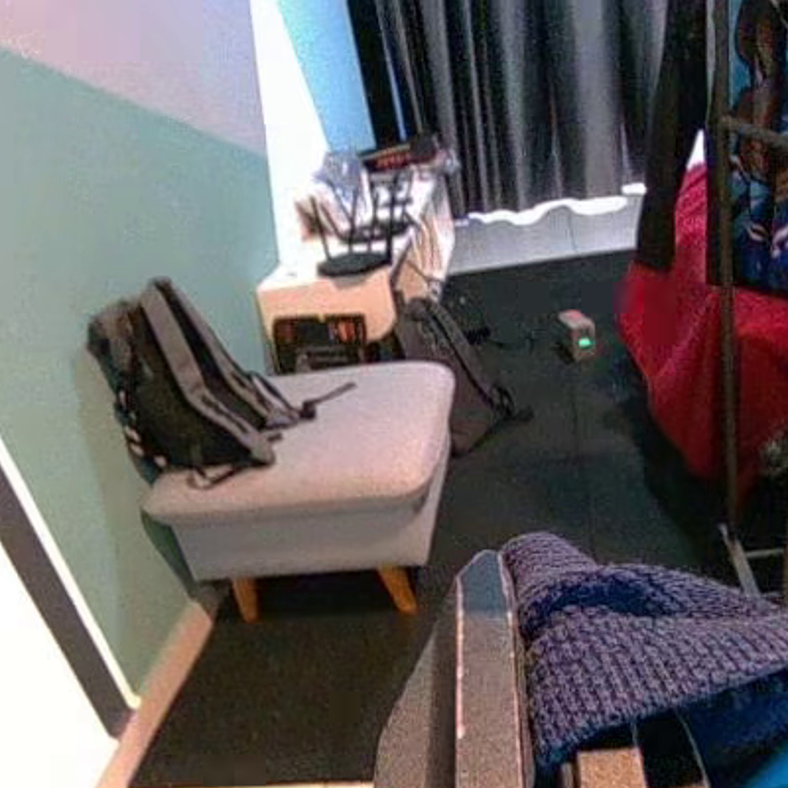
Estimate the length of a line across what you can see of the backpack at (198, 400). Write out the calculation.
Actual size: about 32.4 cm
Endpoints: (90, 338), (273, 443)
Apparent size = sqrt((273 - 90)^2 + (443 - 338)^2) = 211 px
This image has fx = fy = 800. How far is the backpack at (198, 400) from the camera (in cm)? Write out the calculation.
Depth = focal length * actual size / apparent size = 800 * 32.4 / 211 = 122.8 cm
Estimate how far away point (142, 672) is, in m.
1.260
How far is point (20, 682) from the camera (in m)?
1.017
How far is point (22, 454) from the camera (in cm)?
106.5
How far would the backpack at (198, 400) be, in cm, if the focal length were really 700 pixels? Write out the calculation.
Depth = focal length * actual size / apparent size = 700 * 32.4 / 211 = 107.5 cm
